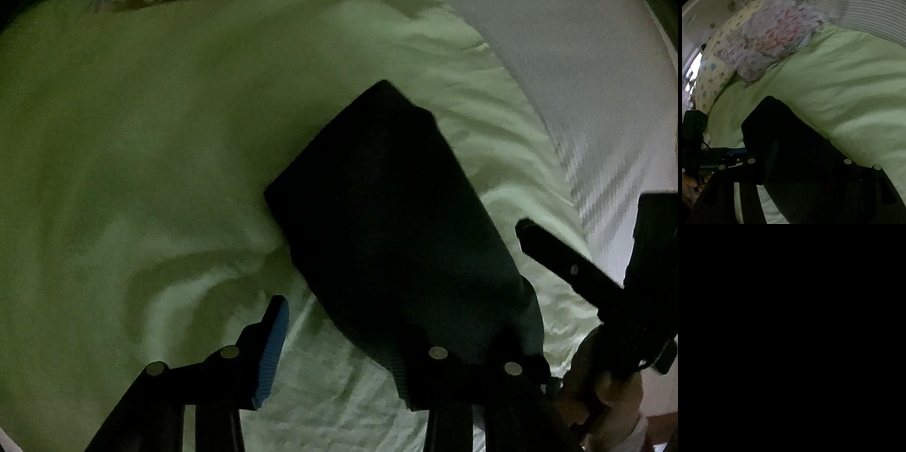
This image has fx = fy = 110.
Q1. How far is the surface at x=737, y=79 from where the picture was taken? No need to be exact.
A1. Its depth is about 15 inches.

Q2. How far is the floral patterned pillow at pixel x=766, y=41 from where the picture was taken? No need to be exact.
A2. Its depth is about 11 inches.

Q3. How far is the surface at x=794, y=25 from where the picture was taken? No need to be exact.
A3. Its depth is about 10 inches.

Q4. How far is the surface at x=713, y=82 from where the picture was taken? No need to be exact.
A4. Its depth is about 13 inches.

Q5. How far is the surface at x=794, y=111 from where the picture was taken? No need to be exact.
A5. Its depth is about 8 inches.

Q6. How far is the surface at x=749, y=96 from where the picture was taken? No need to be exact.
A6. Its depth is about 12 inches.

